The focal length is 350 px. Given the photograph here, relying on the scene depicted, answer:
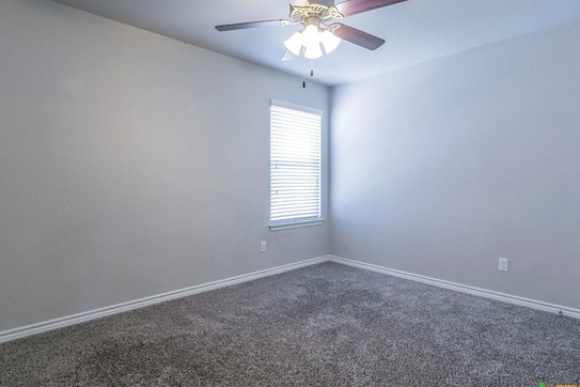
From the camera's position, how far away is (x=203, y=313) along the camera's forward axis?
2895 mm

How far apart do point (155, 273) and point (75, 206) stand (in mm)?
883

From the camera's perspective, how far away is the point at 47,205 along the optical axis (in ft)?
8.32

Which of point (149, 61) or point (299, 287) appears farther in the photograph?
point (299, 287)

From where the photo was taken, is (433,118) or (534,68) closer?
(534,68)

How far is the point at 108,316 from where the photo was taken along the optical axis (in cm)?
282

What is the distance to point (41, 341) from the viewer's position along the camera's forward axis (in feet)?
7.79

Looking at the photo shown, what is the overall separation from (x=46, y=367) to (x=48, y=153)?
143 centimetres

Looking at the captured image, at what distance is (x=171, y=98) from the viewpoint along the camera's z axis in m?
3.18

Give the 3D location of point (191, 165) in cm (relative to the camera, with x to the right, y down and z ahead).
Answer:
(-94, -27, 334)

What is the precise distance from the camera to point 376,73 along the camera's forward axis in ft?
13.5

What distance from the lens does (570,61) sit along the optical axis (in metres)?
2.83

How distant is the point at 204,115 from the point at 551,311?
3.50 metres

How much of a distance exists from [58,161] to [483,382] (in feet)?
10.1

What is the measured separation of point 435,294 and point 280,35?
9.15 ft

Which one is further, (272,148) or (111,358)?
(272,148)

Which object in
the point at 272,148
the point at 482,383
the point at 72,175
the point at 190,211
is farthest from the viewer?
the point at 272,148

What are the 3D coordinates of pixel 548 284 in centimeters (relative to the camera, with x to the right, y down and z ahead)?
(216, 76, 301)

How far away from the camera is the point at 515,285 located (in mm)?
3192

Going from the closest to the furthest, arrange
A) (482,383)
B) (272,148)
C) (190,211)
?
1. (482,383)
2. (190,211)
3. (272,148)

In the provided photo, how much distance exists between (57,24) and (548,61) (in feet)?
12.7

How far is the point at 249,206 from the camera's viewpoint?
12.5 ft

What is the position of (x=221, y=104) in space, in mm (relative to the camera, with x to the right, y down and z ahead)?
(-695, -906, 3544)
